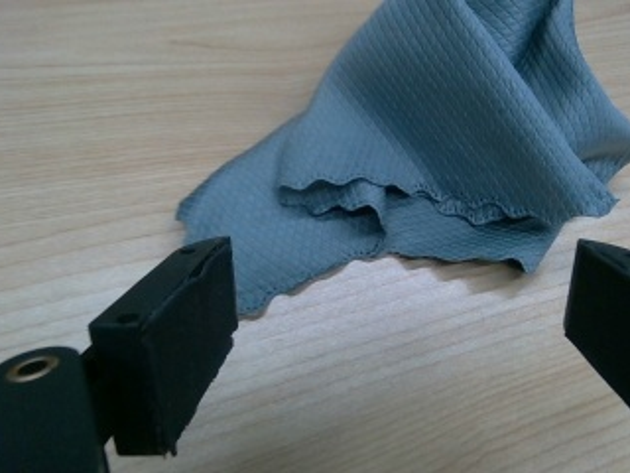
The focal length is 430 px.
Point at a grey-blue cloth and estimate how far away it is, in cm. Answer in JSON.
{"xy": [461, 140], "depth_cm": 14.8}
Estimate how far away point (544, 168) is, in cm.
14.0
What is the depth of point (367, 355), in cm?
13.0
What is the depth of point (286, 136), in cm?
15.7
